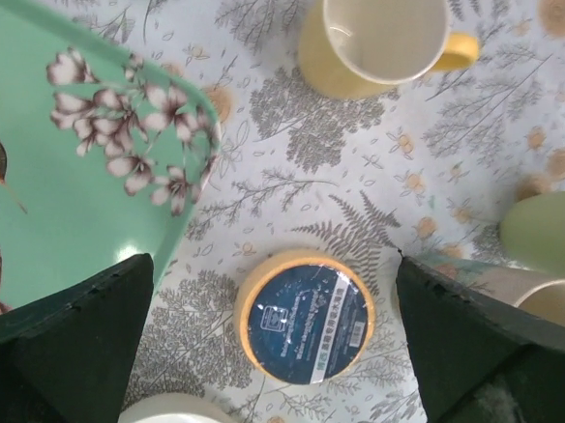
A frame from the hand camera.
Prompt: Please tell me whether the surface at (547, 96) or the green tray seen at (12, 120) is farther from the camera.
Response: the surface at (547, 96)

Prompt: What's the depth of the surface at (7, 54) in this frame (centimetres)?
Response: 28.6 centimetres

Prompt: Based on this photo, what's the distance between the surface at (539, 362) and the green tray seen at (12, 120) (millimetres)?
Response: 335 millimetres

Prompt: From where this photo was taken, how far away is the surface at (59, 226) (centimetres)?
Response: 30.3 centimetres

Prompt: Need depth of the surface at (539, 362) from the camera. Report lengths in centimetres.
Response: 6.7 centimetres

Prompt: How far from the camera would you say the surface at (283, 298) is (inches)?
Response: 12.2 inches

